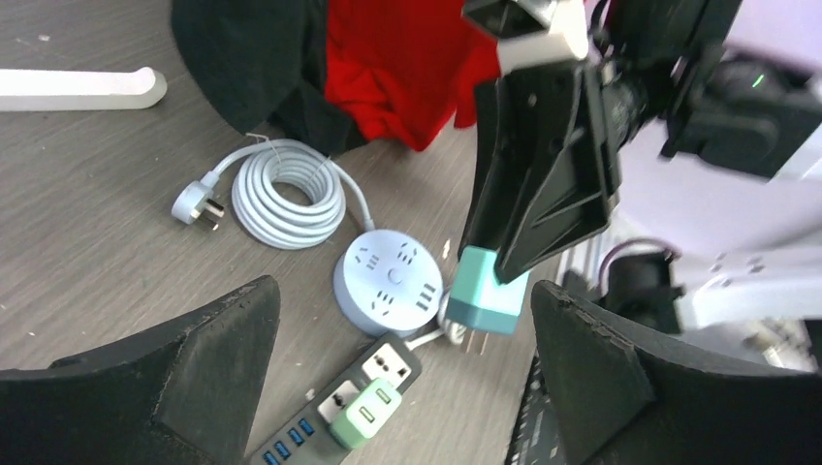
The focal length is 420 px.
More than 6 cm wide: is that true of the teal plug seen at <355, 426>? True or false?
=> false
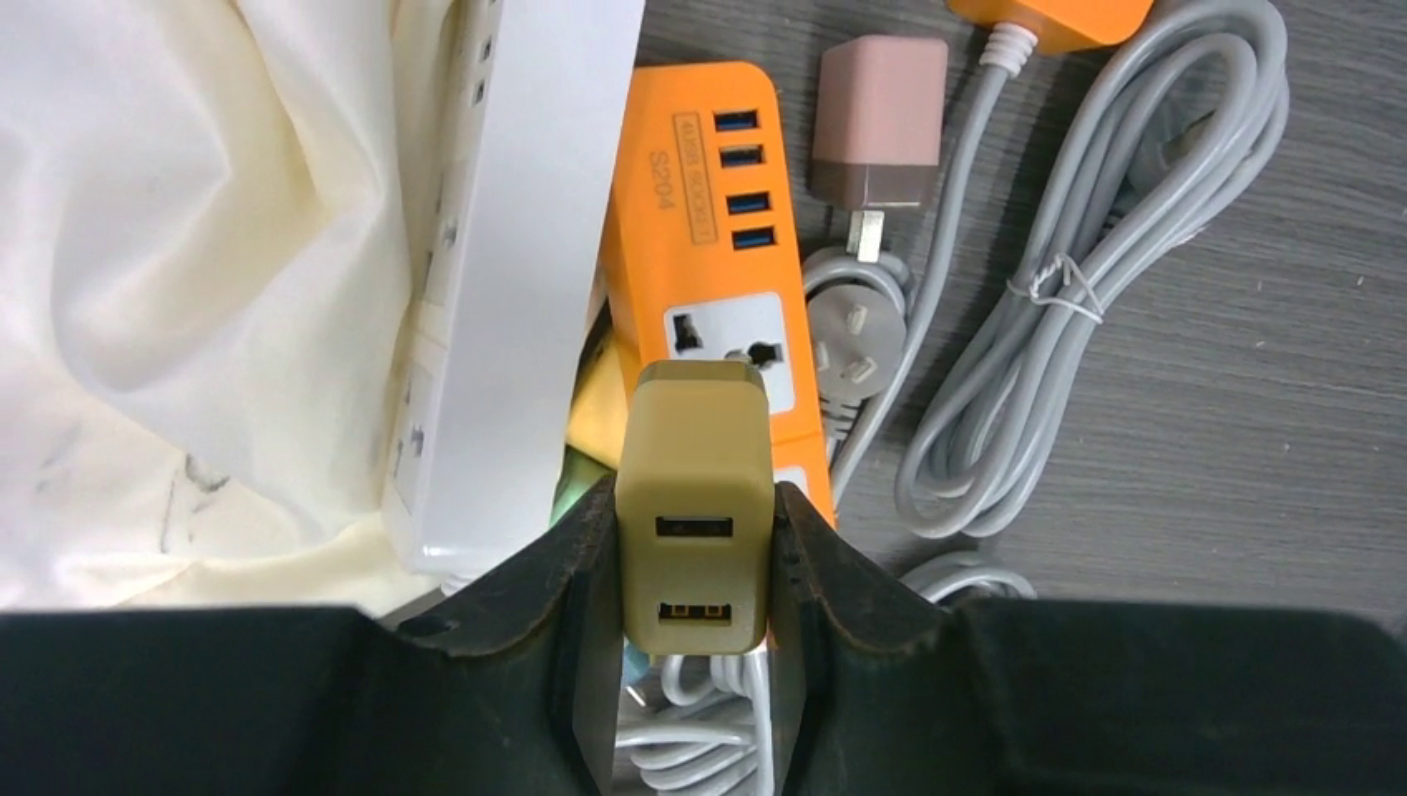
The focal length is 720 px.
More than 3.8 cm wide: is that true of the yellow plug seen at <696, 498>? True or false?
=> false
